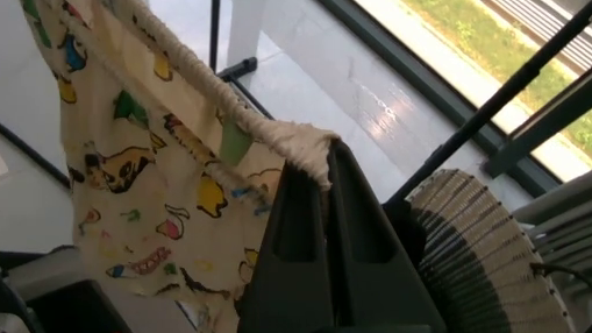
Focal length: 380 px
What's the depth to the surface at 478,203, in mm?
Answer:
~906 mm
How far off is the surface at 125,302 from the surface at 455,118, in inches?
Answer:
~48.4 in
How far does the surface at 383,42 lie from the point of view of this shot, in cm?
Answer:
~148.3 cm
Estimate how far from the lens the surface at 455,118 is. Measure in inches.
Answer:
~55.2 in
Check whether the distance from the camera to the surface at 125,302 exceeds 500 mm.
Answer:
yes
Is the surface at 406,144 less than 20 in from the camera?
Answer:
no
